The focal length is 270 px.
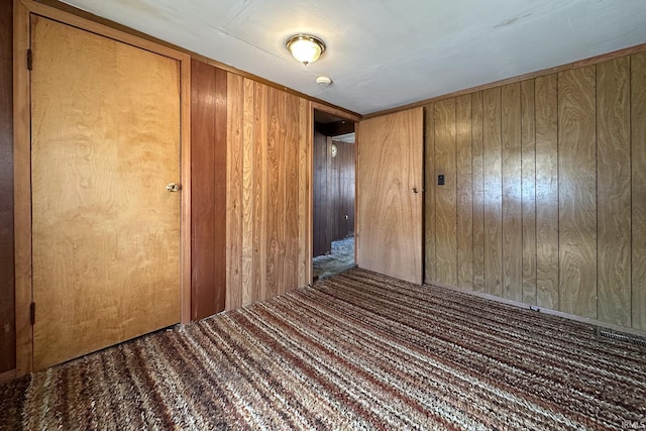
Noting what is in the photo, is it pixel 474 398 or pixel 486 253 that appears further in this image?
pixel 486 253

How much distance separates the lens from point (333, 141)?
535cm

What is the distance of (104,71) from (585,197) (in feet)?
12.0

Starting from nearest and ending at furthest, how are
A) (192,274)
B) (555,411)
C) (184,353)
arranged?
(555,411)
(184,353)
(192,274)

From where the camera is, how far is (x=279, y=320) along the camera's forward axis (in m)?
2.21

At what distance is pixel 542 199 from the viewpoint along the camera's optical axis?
2377 millimetres

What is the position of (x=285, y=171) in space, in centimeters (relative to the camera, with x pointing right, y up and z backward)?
(-39, 46, -274)

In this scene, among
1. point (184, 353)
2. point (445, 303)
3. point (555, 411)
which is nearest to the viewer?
point (555, 411)

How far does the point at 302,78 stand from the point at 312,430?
2603 mm

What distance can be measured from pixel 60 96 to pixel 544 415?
3.06m

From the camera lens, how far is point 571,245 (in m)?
2.25

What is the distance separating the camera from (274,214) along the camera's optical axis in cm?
267

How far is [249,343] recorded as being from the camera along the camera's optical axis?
1.85 metres

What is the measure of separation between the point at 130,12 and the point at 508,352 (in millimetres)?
3220

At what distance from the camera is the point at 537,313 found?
7.77 feet

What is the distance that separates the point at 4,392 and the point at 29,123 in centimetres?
141

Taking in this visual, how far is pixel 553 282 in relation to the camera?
2.34 meters

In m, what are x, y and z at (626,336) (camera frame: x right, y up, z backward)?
(2.25, -0.90, -1.97)

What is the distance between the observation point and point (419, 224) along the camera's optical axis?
312 cm

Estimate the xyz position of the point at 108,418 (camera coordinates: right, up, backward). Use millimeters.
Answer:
(-978, -925, -1213)

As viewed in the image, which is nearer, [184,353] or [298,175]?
[184,353]

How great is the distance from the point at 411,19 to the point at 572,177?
73.8 inches

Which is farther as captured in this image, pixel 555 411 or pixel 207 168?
pixel 207 168
